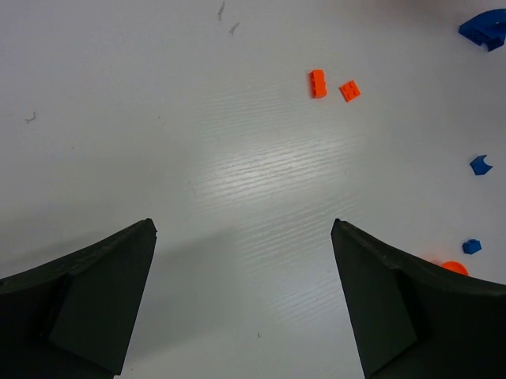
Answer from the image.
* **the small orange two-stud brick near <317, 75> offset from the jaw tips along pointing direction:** 17.5cm
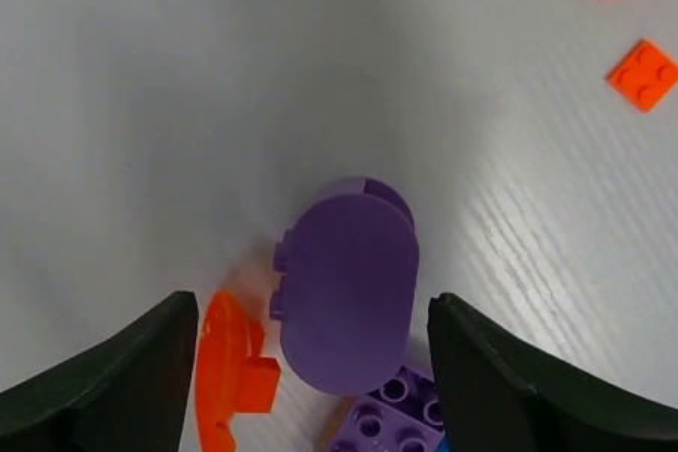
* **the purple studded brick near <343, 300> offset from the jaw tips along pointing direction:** 1.3cm
